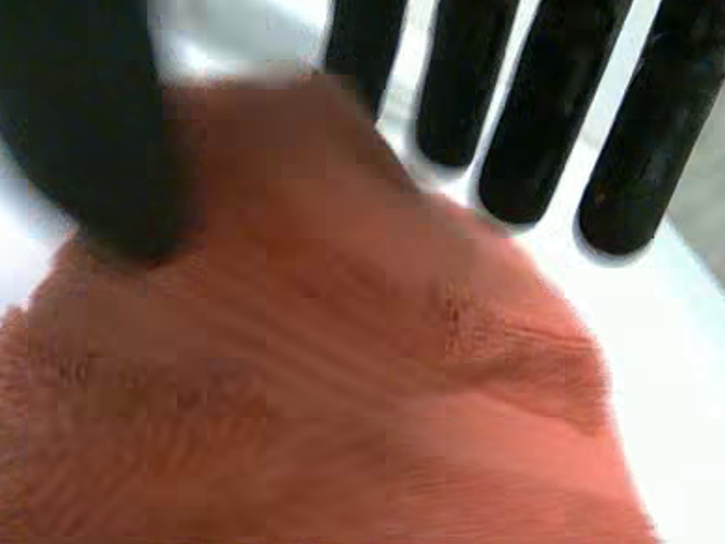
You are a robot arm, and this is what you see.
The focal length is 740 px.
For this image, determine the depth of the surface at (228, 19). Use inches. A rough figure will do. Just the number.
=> 15
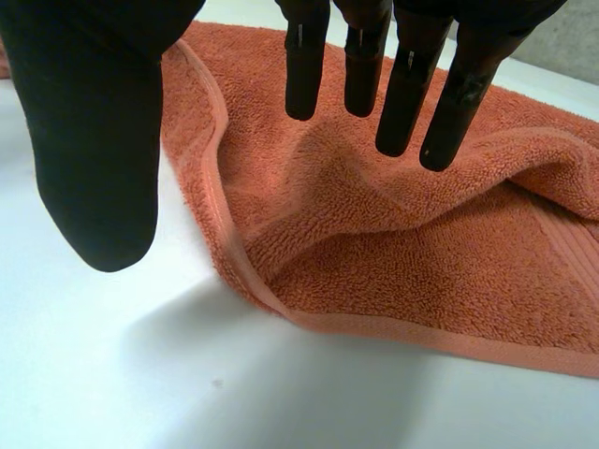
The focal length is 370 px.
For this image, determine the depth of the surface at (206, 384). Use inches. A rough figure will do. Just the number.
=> 5
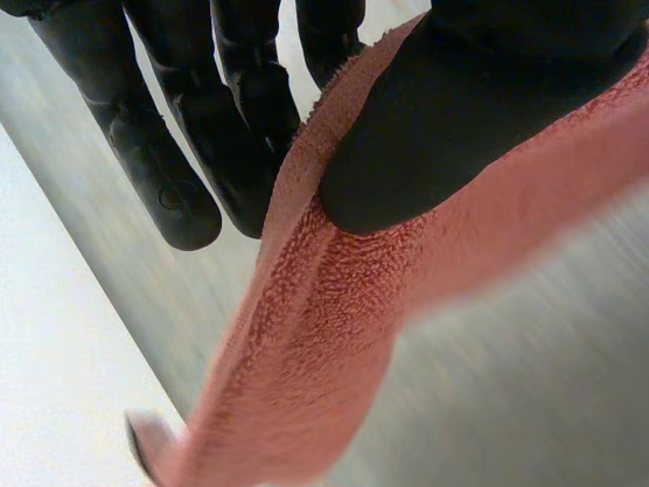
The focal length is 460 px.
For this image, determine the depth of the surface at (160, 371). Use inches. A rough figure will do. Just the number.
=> 23
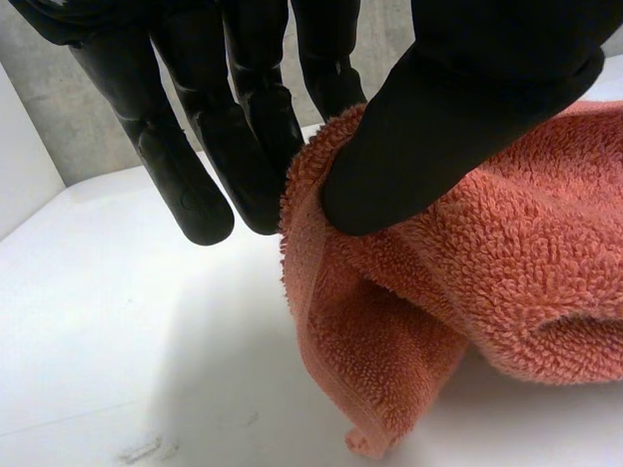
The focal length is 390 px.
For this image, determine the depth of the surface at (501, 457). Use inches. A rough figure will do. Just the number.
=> 5
